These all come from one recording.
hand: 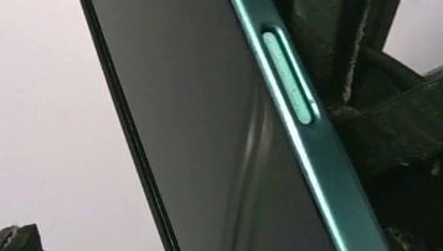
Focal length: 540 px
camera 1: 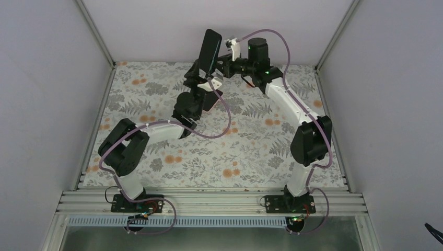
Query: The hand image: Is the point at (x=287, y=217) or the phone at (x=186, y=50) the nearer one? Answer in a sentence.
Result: I'd say the point at (x=287, y=217).
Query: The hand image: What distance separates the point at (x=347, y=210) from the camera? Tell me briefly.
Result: Close to 8.6 cm.
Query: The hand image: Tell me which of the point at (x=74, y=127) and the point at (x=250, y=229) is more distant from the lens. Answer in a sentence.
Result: The point at (x=74, y=127) is deeper.
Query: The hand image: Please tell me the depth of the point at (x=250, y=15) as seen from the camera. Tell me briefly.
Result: Somewhere near 9.3 cm.
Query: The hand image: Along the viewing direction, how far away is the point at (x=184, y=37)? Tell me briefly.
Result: About 12.1 cm.
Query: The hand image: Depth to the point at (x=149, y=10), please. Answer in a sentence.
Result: I'd say 13.7 cm.
